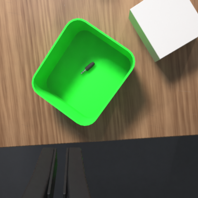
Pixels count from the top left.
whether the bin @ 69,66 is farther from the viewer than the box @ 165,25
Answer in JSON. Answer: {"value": true}
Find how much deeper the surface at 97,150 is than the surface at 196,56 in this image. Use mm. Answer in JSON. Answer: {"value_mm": 894}
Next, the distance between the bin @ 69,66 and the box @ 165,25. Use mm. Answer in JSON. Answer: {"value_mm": 208}
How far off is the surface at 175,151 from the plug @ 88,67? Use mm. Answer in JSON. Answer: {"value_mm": 1034}
